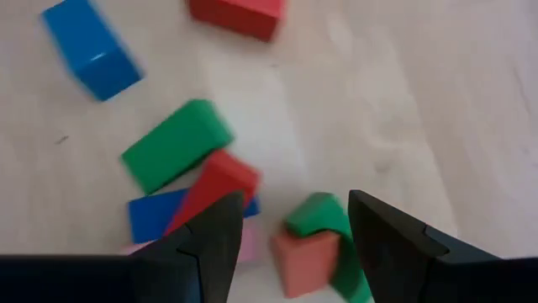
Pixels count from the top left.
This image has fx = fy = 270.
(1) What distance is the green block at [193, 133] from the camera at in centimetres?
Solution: 15.3
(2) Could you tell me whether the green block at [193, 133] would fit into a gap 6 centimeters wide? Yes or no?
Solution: Yes.
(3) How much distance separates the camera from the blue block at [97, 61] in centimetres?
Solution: 14.8
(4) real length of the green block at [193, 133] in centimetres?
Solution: 6.2
